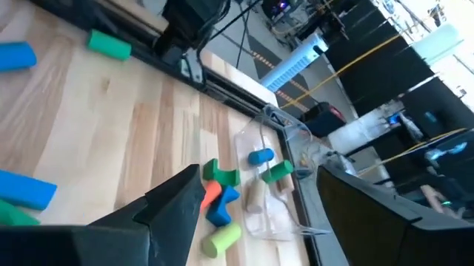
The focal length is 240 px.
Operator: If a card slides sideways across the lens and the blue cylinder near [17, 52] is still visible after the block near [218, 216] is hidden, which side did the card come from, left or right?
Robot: right
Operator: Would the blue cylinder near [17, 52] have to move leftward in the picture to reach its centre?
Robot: no
